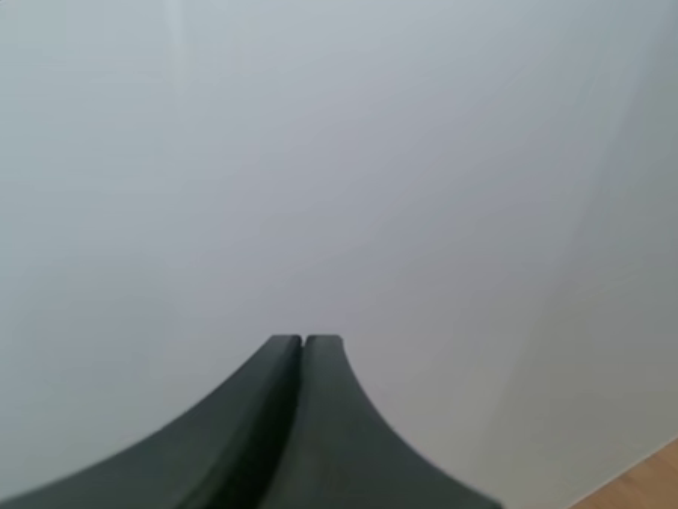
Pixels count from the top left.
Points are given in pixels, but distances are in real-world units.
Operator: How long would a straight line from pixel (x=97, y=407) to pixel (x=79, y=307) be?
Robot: 106 mm
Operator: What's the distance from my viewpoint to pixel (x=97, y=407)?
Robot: 617 mm
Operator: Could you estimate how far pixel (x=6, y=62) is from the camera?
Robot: 540 mm
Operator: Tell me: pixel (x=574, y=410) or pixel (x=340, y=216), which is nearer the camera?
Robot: pixel (x=340, y=216)
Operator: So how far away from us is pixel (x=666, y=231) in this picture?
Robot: 653 mm
